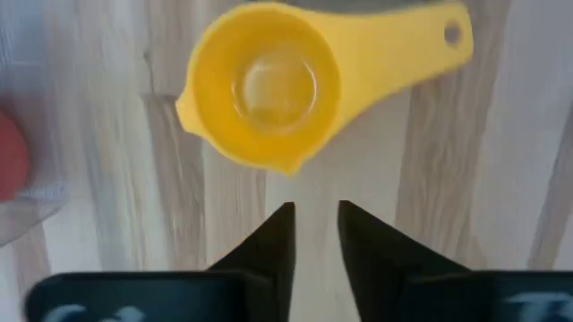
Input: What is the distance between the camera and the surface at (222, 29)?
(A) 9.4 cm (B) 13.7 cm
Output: B
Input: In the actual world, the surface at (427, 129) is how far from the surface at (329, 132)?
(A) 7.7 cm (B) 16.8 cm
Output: A
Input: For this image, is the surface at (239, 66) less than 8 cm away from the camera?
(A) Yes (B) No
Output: B
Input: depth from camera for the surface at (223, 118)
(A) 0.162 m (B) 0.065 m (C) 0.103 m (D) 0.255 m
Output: A
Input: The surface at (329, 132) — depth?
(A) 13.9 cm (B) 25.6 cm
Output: A
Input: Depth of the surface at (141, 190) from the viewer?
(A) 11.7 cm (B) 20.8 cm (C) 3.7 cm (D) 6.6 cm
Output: B
